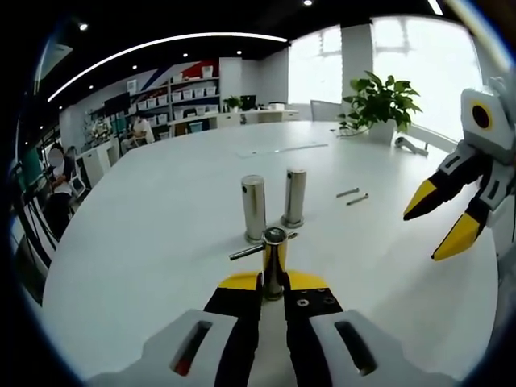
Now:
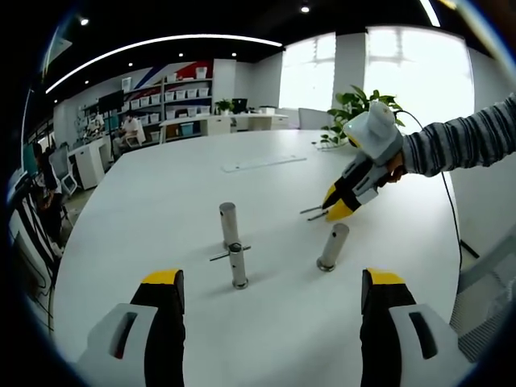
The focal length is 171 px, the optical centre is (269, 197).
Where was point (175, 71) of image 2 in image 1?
[180, 71]
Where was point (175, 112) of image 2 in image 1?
[183, 112]
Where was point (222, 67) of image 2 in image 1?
[227, 65]
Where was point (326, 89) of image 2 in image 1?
[335, 82]
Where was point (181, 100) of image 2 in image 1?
[189, 100]
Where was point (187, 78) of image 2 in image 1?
[193, 78]
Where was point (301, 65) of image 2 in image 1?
[308, 60]
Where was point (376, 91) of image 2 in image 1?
[390, 77]
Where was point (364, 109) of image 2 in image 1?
[380, 95]
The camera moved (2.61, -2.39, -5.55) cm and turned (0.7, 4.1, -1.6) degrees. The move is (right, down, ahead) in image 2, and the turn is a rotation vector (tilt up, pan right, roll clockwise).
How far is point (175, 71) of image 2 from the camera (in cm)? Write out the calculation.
In image 1: (180, 71)
Lens distortion: too large to triangulate
Depth ≈ 340.3 cm
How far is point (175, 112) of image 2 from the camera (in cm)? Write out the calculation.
In image 1: (183, 112)
Lens distortion: too large to triangulate
Depth ≈ 373.5 cm
